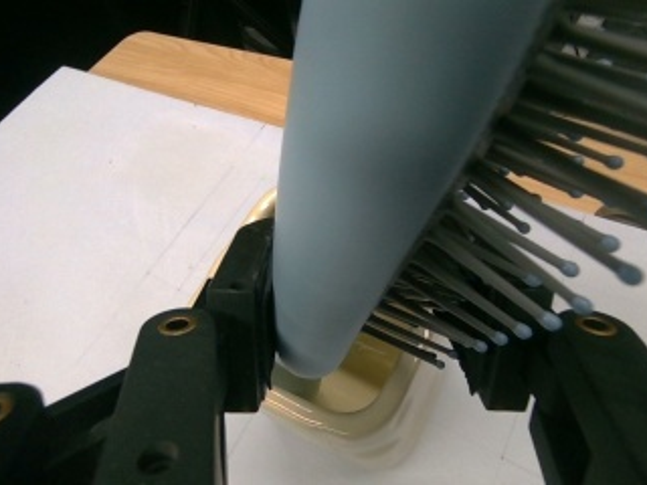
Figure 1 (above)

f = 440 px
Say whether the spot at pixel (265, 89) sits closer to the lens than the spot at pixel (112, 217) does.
no
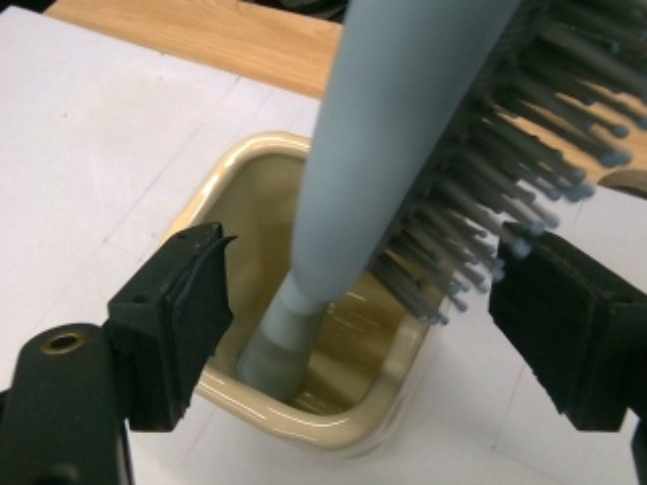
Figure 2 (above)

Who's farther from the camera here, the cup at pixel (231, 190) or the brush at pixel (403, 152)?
the cup
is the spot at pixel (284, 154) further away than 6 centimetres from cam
yes
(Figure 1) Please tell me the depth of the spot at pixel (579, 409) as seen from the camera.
5.9 centimetres
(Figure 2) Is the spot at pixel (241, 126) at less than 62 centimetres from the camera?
yes
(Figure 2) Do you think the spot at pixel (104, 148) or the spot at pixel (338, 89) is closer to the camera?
the spot at pixel (338, 89)
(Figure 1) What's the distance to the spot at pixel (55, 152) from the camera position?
39.5 centimetres
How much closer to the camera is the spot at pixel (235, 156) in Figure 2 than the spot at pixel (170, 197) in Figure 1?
19.3 centimetres
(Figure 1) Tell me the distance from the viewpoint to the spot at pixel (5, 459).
5.0 centimetres
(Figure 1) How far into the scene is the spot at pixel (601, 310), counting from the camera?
23.2 centimetres
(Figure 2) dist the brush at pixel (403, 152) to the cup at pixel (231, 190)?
9.6 centimetres
